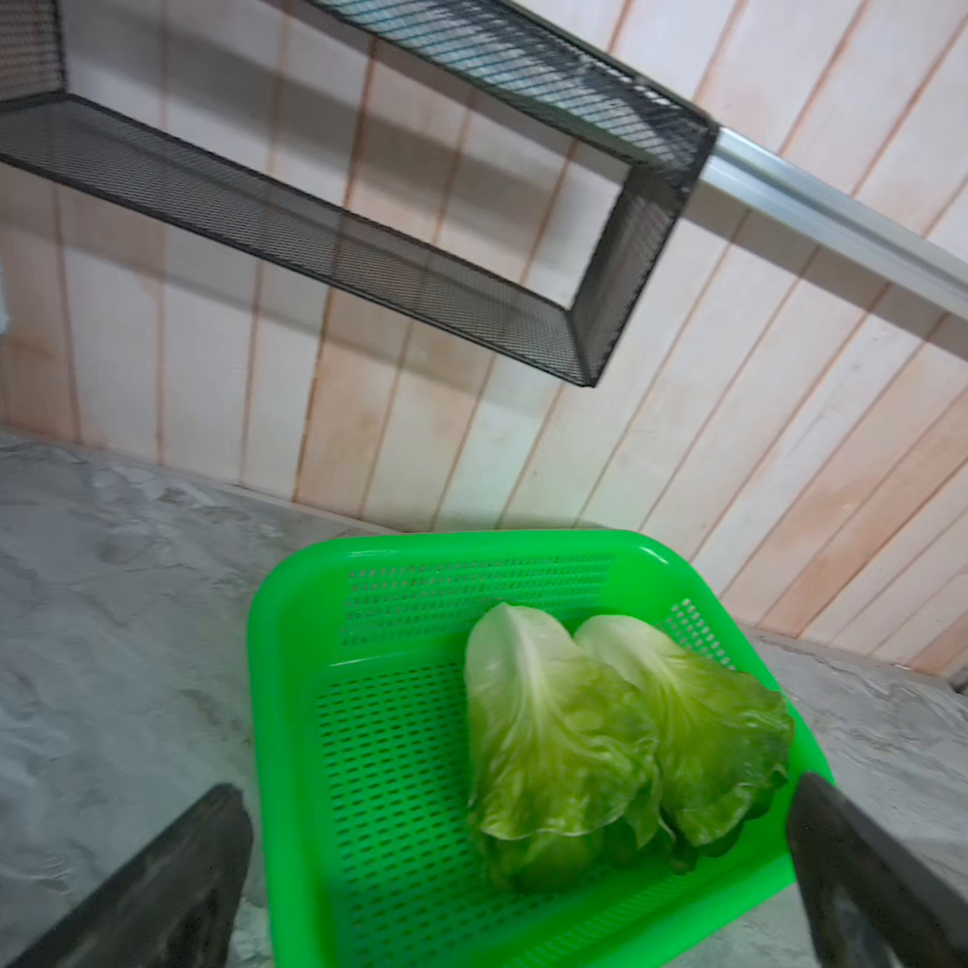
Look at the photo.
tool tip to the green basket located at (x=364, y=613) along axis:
9.6 inches
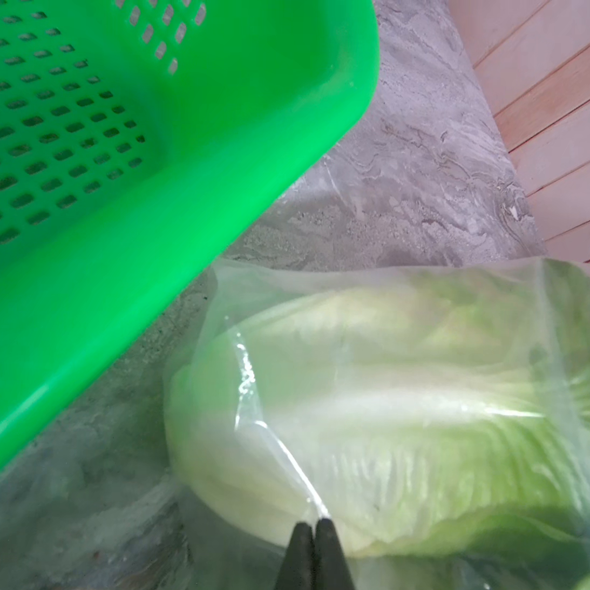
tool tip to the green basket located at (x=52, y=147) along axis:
3.3 inches
